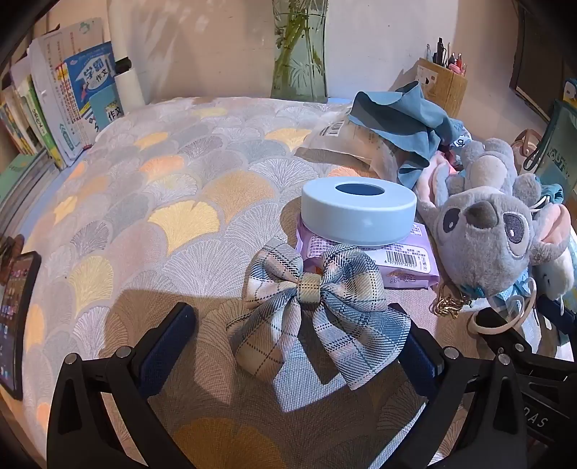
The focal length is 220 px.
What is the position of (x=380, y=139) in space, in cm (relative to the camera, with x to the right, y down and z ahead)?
(7.4, -8.0, 15.1)

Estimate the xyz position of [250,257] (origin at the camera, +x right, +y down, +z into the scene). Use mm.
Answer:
(-21, 10, 128)

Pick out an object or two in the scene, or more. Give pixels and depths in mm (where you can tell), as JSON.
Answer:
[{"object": "round pale blue hard lid", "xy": [358, 209], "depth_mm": 95}, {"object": "blue-and-cream plaid fabric bow", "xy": [309, 307], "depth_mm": 85}, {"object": "teal crumpled cloth", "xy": [403, 119], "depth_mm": 135}, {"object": "fan-patterned fabric tabletop", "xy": [151, 216], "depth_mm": 147}, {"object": "purple wet-wipe packet", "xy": [392, 261], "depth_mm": 101}, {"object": "blue-covered books", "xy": [90, 86]}]

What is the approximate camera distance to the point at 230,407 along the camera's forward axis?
0.078 m

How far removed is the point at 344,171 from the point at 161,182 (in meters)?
0.161

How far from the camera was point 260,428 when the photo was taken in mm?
73

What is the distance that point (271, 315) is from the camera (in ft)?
0.266

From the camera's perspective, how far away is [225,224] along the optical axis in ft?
0.466

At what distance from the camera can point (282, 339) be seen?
3.11 inches

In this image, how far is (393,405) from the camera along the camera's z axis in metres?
0.076

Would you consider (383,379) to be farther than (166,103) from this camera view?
No

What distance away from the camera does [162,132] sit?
24.0 cm

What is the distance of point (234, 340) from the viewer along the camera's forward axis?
0.282ft

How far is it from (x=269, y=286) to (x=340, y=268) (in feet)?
0.099

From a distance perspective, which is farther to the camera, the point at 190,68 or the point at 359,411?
the point at 190,68

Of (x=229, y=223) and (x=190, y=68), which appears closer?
(x=229, y=223)

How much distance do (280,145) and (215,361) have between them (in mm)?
189

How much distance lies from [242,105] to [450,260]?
318 mm
